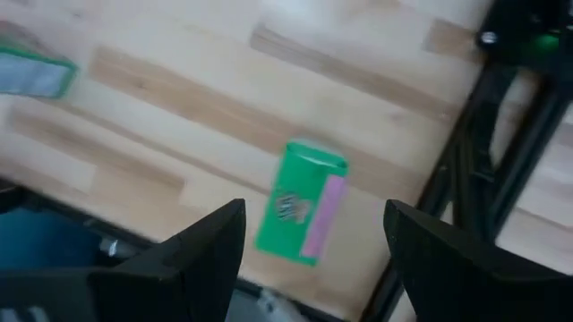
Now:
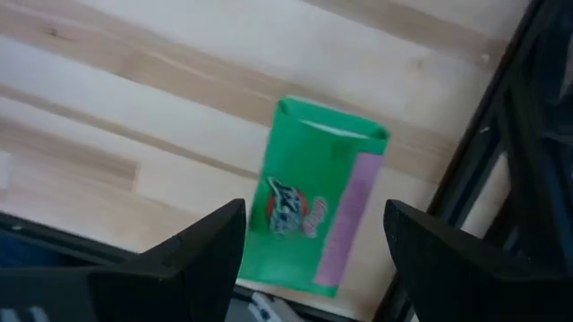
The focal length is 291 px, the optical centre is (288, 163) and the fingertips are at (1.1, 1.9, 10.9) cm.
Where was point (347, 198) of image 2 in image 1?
[323, 202]
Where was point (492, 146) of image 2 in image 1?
[447, 186]
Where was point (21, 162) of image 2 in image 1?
[102, 174]
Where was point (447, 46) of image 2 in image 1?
[416, 107]
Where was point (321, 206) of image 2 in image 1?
[306, 205]
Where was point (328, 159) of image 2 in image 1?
[310, 178]
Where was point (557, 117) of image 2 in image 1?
[483, 164]
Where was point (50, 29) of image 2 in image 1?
[139, 83]
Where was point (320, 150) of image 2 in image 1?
[306, 172]
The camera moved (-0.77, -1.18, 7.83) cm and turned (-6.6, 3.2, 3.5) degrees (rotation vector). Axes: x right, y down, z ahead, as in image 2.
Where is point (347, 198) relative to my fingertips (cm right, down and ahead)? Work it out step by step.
Same point in image 1: (323, 202)
Lens distortion: small
Corrected for the turn = (323, 202) rotated by (6.6, -3.2, -3.5) degrees = (308, 166)
Parallax in x = 308 - 347 = -39 px
Pixels from centre = 308 - 288 = 20 px
Depth = (focal length * move right - pixels from centre * move ahead) / parallax = (291 * (-0.77) - 20 * 7.83) / (-39) = (-224.07 - 156.6) / (-39) = -380.67 / (-39) = 9.8 cm
Right of the camera = (x - centre x) * depth / focal length = (347 - 288) * 9.8 / 291 = 2.0 cm
Down from the camera = (y - centre y) * depth / focal length = (198 - 163) * 9.8 / 291 = 1.2 cm
From the fingertips = (right, down, depth) - fingertips = (2.0, 1.2, 9.8) - (1.1, 1.9, 10.9) = (0.9, -0.7, -1.1) cm
Between the fingers? maybe
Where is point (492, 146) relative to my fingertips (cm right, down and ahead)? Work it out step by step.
Same point in image 1: (447, 186)
Lens distortion: small
Corrected for the turn = (447, 186) rotated by (6.6, -3.2, -3.5) degrees = (426, 143)
Parallax in x = 426 - 492 = -66 px
Pixels from centre = 426 - 288 = 138 px
Depth = (focal length * move right - pixels from centre * move ahead) / parallax = (291 * (-0.77) - 138 * 7.83) / (-66) = (-224.07 - 1080.54) / (-66) = -1304.61 / (-66) = 19.8 cm
Right of the camera: about 14.1 cm
Down from the camera: about -1.2 cm
From the fingertips = (right, down, depth) - fingertips = (14.1, -1.2, 19.8) - (1.1, 1.9, 10.9) = (13.0, -3.1, 8.9) cm
Between the fingers? no
